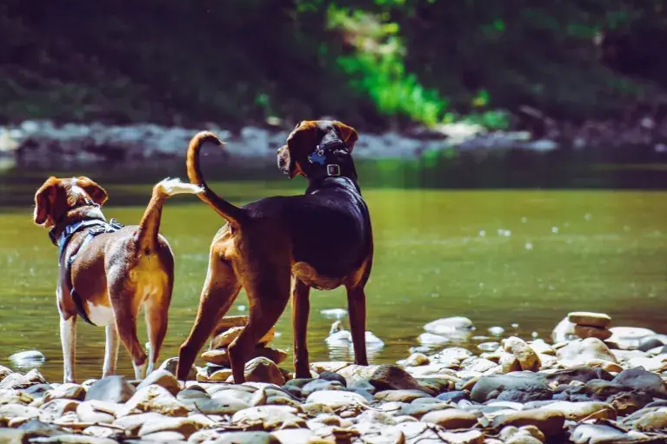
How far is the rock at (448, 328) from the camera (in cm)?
2214.1
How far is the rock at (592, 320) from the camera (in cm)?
2140.6
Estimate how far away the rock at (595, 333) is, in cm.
2129.7
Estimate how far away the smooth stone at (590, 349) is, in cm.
1951.6
